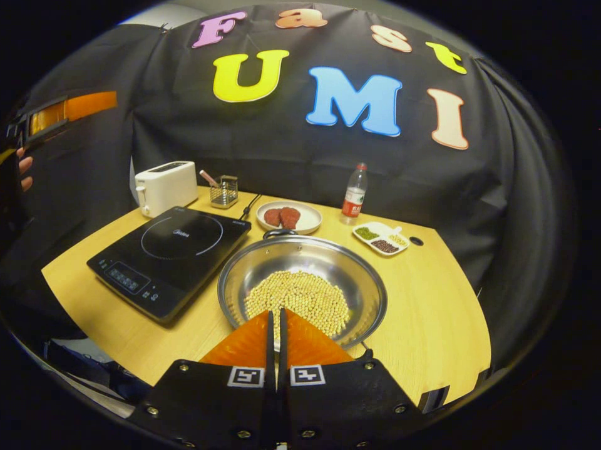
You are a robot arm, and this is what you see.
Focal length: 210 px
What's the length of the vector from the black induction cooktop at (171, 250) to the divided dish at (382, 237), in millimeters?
about 566 millimeters
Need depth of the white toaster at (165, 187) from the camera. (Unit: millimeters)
about 485 millimeters
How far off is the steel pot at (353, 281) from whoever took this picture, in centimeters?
about 36.5 centimeters
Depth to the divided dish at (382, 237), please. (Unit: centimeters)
about 58.7 centimeters
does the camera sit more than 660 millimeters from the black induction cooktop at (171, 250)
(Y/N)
N
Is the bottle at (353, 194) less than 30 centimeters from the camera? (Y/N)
N
